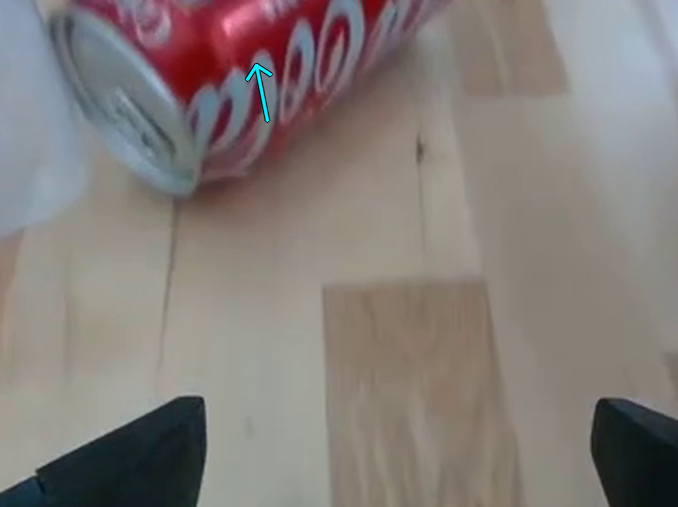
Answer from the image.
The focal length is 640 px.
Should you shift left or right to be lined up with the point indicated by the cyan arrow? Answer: left
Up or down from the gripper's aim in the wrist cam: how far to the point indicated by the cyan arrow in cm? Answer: 6.0 cm up
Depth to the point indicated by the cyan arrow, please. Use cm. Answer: 15.9 cm
